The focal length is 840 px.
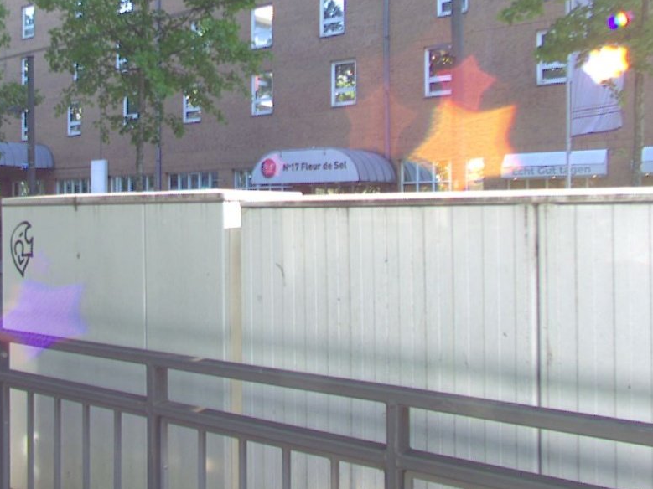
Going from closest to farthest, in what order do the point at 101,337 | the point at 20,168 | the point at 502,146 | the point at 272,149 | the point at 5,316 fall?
1. the point at 101,337
2. the point at 5,316
3. the point at 20,168
4. the point at 502,146
5. the point at 272,149

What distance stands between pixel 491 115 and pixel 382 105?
13.3 feet

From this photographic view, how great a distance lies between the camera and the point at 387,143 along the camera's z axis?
3183cm

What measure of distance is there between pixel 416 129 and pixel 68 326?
816 inches

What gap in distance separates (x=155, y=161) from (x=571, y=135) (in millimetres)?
17863

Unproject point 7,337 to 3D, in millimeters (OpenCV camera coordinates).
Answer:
(-4414, 1289, 11156)

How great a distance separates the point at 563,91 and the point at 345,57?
8.07m

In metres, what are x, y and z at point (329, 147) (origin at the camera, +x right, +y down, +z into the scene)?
(0.04, -3.68, 33.38)

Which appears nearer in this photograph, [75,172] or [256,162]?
[256,162]

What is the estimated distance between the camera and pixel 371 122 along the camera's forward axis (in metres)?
32.3

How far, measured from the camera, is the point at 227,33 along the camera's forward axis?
19335 millimetres

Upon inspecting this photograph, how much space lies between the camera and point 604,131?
2331 centimetres

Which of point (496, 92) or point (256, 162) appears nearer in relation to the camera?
point (496, 92)

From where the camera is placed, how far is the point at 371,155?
31.6m

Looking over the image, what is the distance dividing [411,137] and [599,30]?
53.9 ft

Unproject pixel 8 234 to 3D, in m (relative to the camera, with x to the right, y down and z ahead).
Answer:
(-1.15, -0.03, 2.90)

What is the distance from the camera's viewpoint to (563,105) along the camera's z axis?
94.4ft

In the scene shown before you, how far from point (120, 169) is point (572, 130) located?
22.3 meters

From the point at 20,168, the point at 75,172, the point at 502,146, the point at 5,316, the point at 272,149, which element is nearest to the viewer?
the point at 5,316

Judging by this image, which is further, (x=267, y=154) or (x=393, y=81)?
(x=267, y=154)

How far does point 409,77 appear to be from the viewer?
3144 centimetres

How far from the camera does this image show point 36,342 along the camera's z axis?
35.2 feet

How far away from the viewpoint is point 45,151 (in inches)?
1659
